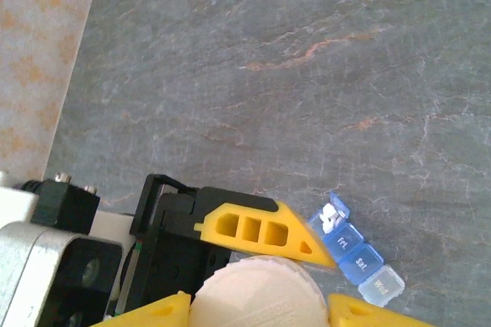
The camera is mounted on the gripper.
Say the depth of the cap at (259,324).
A. 3 inches B. 2 inches

A

